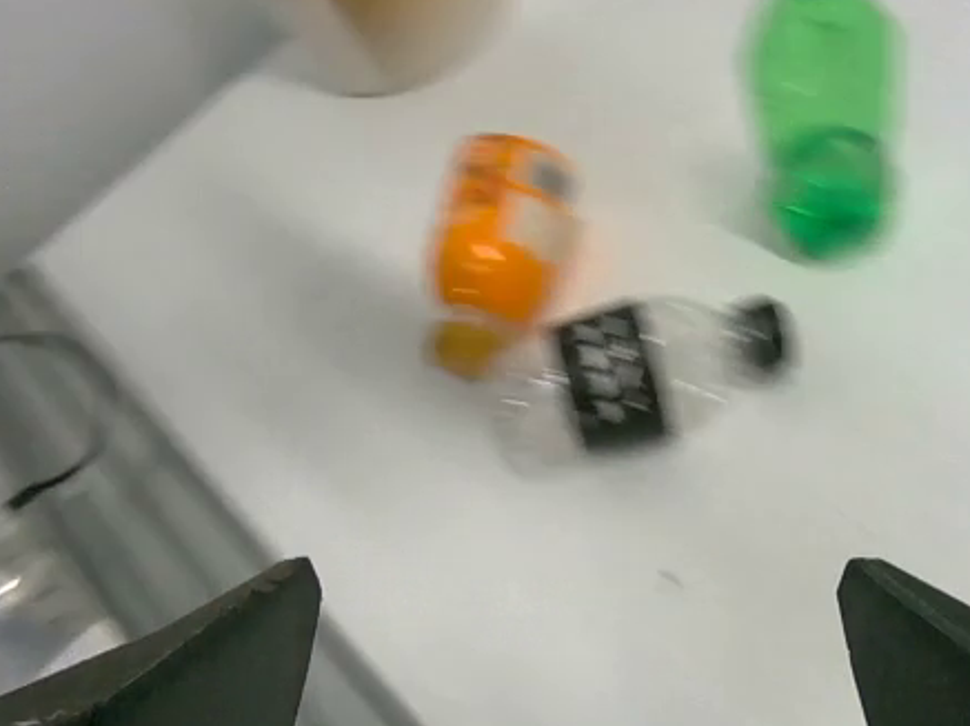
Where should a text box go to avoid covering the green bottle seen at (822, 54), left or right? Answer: Left.
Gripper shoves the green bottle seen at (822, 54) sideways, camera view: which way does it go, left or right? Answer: Right.
